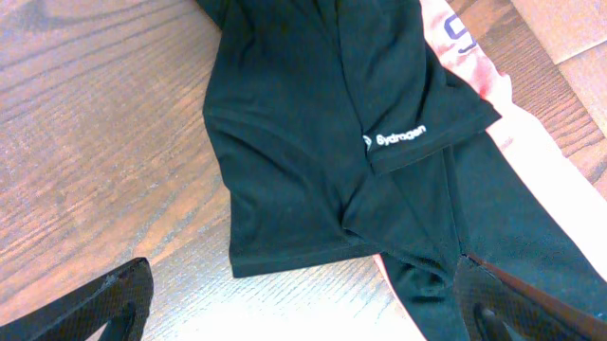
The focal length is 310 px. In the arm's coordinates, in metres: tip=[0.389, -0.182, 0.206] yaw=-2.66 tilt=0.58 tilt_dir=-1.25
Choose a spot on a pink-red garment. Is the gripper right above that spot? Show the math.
Pink-red garment: pixel (563, 190)
Spot straight below the gripper: (280, 234)
Gap right in the picture ≈ 0.309 m
Gap up in the picture ≈ 0.046 m
Picture right, in the arm's axes = (cos(yaw), sin(yaw)) = (cos(-2.66), sin(-2.66)) = (-0.886, -0.463)
Picture up, in the arm's axes = (-sin(yaw), cos(yaw)) = (0.463, -0.886)
Move = gap right · picture right + gap up · picture up = 0.309 · (-0.886, -0.463) + 0.046 · (0.463, -0.886) = (-0.252, -0.184) m
Target = tip + move = (0.389, -0.182) + (-0.252, -0.184) = (0.137, -0.366) m
Distance to move = √((-0.252)² + (-0.184)²) = 0.312 m
Lined up (within 0.02 m)? 0.312 ≥ 0.02, so no
